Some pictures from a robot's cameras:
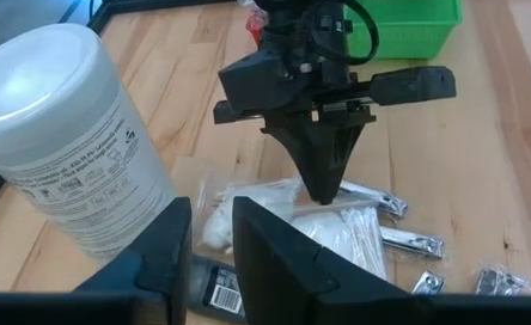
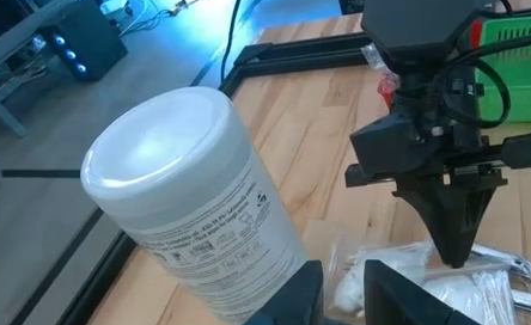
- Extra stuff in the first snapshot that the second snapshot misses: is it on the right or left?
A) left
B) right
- B
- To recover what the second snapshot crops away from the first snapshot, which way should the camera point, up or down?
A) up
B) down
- B
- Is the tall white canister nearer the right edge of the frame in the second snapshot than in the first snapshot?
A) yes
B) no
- A
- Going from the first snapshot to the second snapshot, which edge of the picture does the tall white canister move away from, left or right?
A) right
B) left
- B
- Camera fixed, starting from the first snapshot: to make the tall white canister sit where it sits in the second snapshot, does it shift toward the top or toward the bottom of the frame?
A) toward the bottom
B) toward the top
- A
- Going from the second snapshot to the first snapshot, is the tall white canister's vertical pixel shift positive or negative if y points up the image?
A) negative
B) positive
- B
